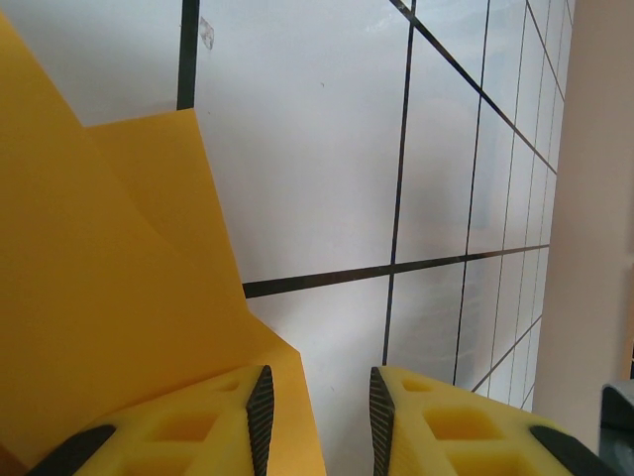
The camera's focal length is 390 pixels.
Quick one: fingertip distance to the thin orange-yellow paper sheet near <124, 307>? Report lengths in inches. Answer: 1.9 inches
